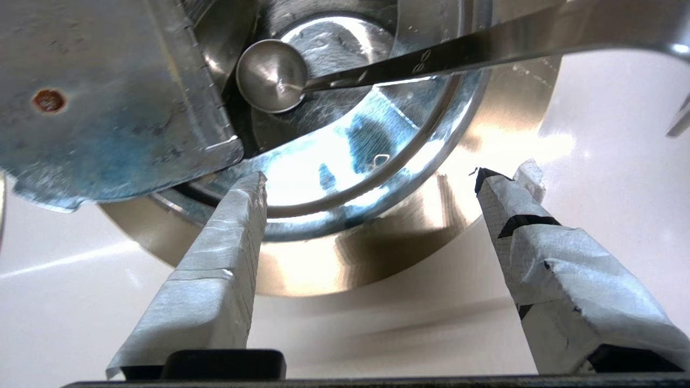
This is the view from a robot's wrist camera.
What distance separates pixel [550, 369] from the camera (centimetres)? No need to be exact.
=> 8 centimetres
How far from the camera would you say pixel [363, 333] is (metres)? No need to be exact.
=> 0.19 metres
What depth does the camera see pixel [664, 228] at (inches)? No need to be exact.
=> 6 inches
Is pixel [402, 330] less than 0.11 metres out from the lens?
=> No
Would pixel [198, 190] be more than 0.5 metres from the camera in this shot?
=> No
